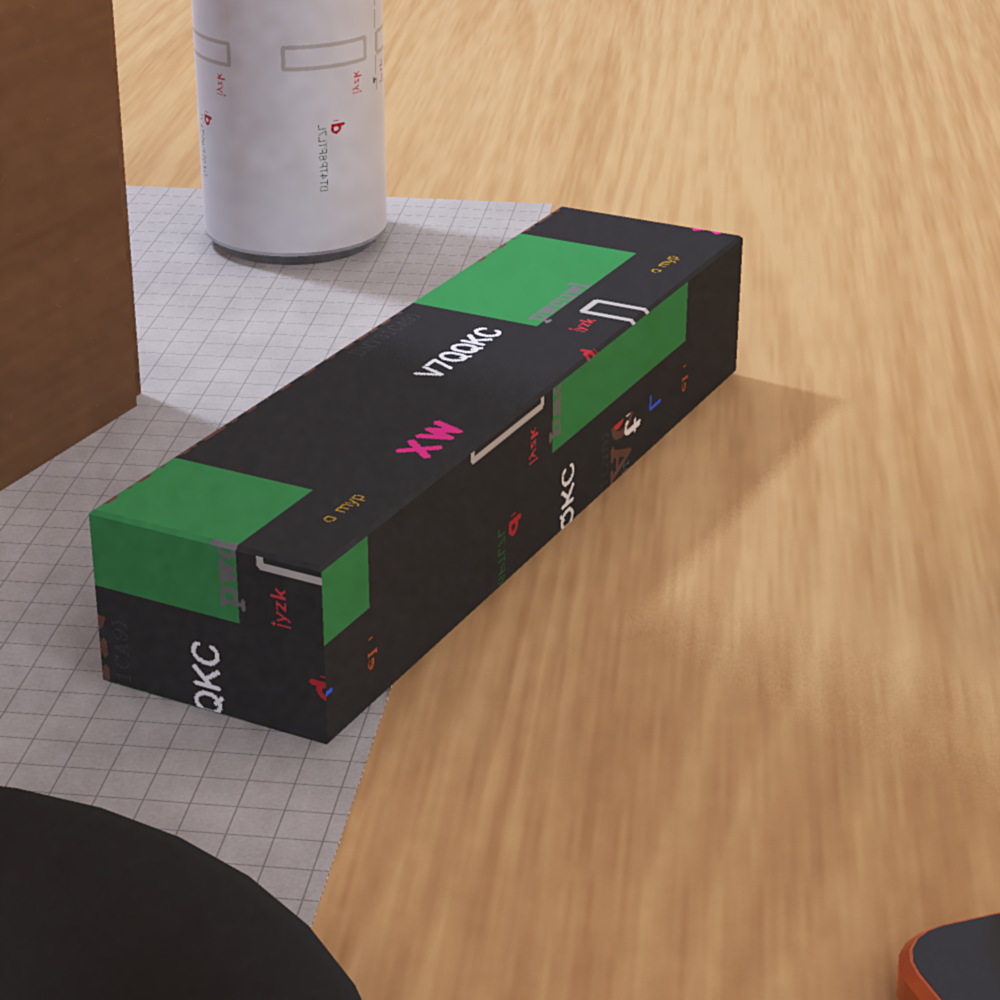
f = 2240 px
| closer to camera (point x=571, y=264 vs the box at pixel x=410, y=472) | the box at pixel x=410, y=472 |
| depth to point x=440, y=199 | 0.69 m |
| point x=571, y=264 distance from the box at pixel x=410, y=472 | 0.12 m |
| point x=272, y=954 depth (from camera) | 0.32 m |
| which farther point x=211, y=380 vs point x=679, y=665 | point x=211, y=380 |
